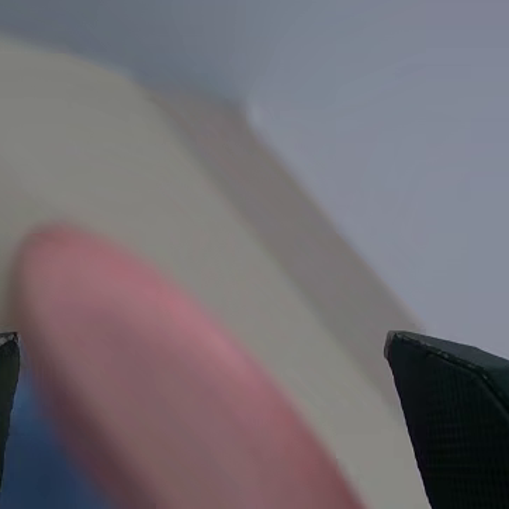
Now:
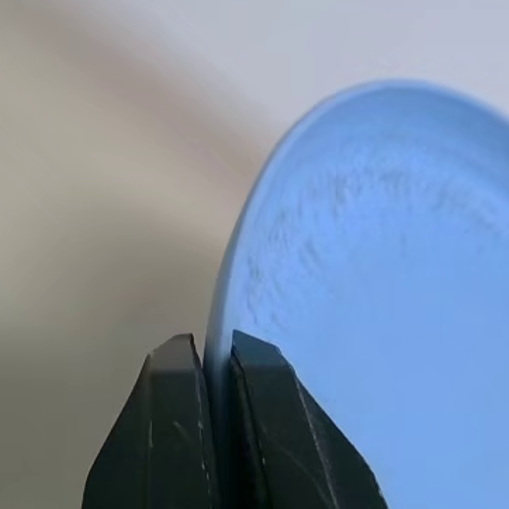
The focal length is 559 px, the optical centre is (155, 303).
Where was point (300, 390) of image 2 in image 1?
on the gripper
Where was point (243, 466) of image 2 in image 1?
on the gripper
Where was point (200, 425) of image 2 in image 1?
on the gripper
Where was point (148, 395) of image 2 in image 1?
on the gripper
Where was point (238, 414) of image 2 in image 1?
on the gripper
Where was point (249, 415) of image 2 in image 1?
on the gripper
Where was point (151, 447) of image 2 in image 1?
on the gripper
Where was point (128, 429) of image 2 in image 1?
on the gripper
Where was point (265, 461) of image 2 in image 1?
on the gripper
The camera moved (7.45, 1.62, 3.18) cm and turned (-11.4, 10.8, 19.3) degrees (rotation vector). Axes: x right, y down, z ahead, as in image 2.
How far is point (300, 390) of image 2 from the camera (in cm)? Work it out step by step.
Same point in image 1: it moves with the camera, so can't triangulate
Depth by eye ≈ 7.5 cm
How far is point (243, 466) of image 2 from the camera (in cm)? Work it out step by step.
Same point in image 1: it moves with the camera, so can't triangulate
Depth by eye ≈ 7.0 cm
